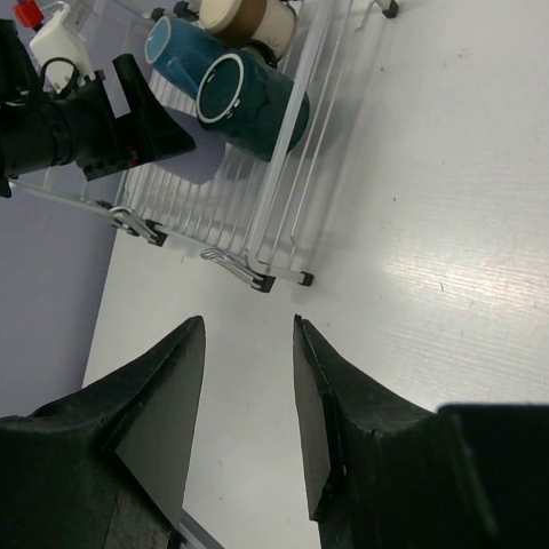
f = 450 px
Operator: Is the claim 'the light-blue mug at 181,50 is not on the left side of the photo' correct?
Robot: no
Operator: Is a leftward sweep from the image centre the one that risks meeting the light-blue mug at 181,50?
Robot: yes
